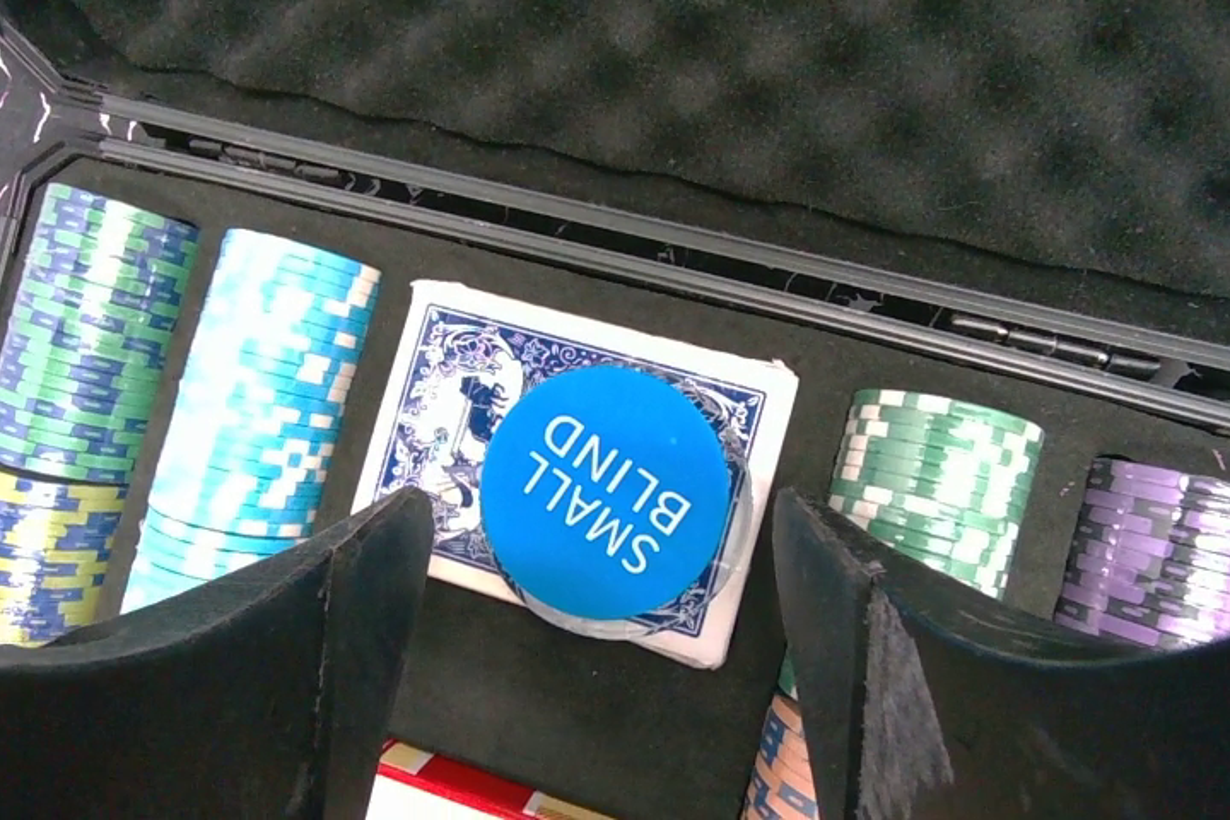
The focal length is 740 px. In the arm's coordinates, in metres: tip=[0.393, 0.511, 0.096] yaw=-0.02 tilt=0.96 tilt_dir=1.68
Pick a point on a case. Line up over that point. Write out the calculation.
Case: at (1145, 376)
Going straight down, the gripper lands at: (597, 505)
Gap right in the image: about 0.112 m
Gap up in the image: about 0.025 m
Image right, in the arm's axes = (cos(yaw), sin(yaw)) = (cos(-0.02), sin(-0.02)) = (1.000, -0.020)
Image up, in the arm's axes = (-sin(yaw), cos(yaw)) = (0.020, 1.000)
Move = gap right * image right + gap up * image up = 0.112 * (1.000, -0.020) + 0.025 * (0.020, 1.000) = (0.113, 0.023) m
Goal = tip + move = (0.393, 0.511) + (0.113, 0.023) = (0.506, 0.534) m
Distance to move = sqrt(0.113^2 + 0.023^2) = 0.115 m
Lined up already (within 0.02 m)? 0.115 >= 0.02, so no
